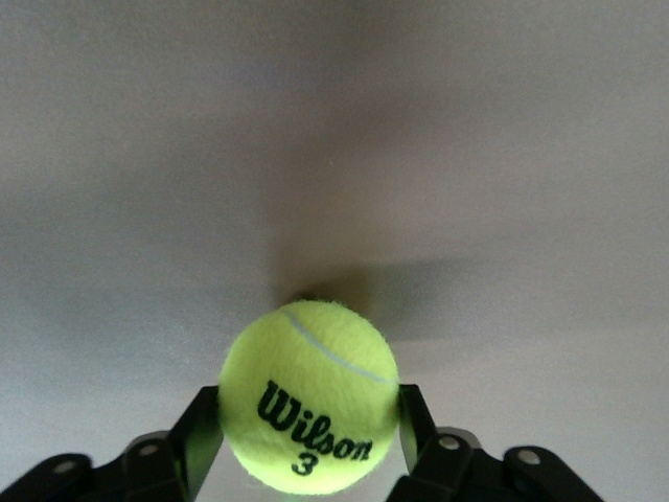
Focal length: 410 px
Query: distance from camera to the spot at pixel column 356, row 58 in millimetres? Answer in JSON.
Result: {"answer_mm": 109}
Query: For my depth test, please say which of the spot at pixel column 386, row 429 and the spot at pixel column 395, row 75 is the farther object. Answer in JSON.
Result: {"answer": "spot at pixel column 386, row 429"}
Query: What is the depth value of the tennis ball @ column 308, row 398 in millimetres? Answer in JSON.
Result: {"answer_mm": 125}
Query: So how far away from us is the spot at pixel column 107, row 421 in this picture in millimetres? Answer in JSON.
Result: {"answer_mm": 247}
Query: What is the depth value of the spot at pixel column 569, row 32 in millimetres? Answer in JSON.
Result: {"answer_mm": 103}
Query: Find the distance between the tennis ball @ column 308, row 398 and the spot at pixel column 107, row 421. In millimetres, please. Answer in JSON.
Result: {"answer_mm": 190}
